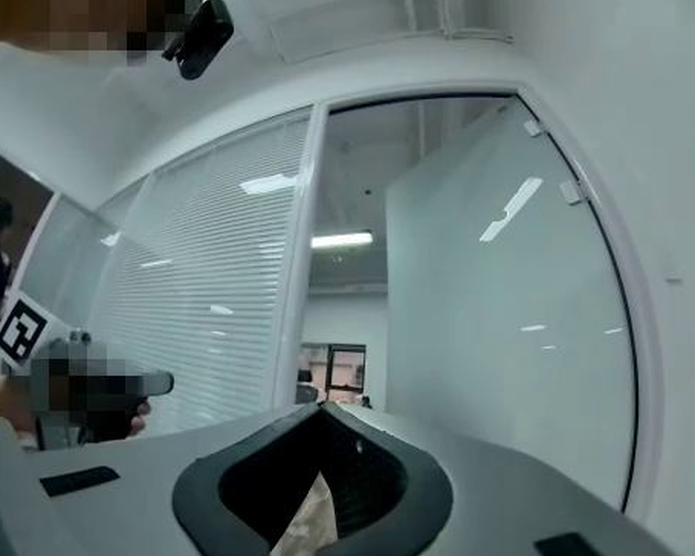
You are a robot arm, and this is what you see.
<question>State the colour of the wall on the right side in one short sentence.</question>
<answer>The wall is white.</answer>
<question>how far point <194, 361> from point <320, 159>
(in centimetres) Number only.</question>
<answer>81.1</answer>
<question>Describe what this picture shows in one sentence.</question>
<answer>A fisheye view from a gripper-mounted camera shows an indoor space with a glass partition covered by blinds, a doorway with a frosted glass door, and a hand holding a device at the left.</answer>
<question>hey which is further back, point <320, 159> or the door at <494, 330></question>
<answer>point <320, 159></answer>
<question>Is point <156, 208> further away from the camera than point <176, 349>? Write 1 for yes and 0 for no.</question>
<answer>1</answer>
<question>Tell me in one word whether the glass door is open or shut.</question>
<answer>Open</answer>
